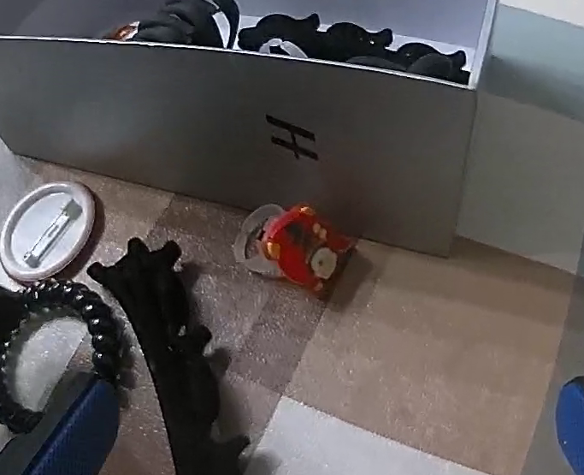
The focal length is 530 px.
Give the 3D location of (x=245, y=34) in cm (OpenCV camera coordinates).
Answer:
(-1.9, -7.9, 19.5)

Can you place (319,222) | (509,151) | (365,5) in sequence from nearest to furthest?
(319,222) < (509,151) < (365,5)

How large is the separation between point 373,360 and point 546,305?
0.051 metres

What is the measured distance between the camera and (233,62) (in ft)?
0.361

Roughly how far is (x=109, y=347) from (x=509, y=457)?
11.1 centimetres

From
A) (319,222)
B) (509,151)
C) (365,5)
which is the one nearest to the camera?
(319,222)

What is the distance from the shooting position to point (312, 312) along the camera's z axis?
14.4 centimetres

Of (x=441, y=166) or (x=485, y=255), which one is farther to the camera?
(x=485, y=255)

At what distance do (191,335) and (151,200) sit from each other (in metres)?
0.058

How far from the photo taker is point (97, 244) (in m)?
0.168

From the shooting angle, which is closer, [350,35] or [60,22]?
[350,35]

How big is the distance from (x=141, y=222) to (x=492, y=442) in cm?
12.5

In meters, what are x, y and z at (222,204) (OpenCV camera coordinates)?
(-0.022, -0.010, 0.168)

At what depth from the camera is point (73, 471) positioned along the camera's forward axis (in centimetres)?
8.7

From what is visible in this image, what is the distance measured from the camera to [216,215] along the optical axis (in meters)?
0.166

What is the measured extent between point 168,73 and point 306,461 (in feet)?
0.331

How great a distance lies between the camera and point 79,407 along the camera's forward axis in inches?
3.75

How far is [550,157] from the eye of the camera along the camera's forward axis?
15.9 cm

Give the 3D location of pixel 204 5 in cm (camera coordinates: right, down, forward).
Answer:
(-2.9, -7.4, 15.7)

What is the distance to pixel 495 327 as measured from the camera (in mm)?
133

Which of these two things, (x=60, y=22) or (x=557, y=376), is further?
(x=60, y=22)

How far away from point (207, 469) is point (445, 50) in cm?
16.4

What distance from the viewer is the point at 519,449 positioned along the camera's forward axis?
0.377 feet
